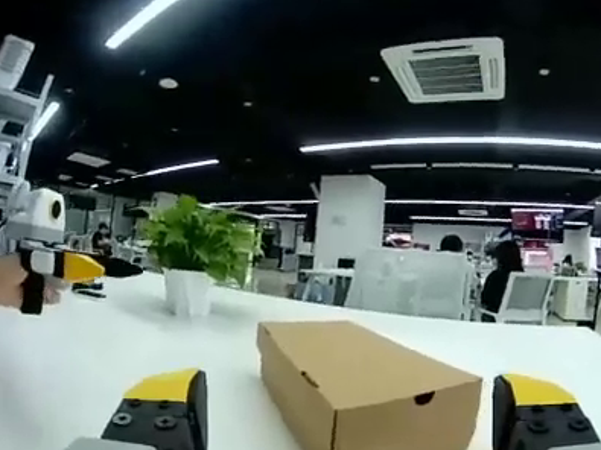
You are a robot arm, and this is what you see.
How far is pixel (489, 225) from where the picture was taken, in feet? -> 15.0 ft
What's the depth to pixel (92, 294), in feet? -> 2.8 ft
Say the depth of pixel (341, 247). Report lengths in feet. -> 16.0 ft
